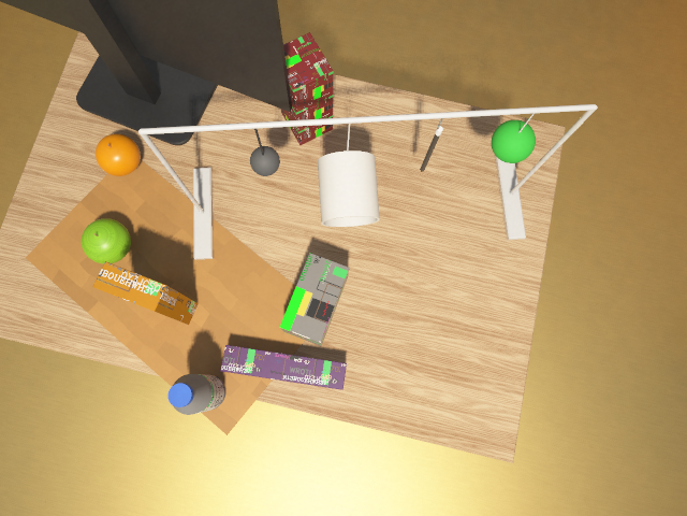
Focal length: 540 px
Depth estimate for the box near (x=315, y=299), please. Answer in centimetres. 80.4 centimetres
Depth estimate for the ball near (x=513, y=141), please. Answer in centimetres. 68.8 centimetres
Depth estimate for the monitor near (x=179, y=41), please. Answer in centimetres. 75.3 centimetres
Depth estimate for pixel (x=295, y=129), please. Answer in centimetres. 90.8 centimetres
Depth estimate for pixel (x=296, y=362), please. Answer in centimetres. 82.0 centimetres
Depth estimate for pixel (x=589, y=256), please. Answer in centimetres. 158.3 centimetres
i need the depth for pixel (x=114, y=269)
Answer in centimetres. 71.3 centimetres
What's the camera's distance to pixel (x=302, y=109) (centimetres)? 83.1 centimetres
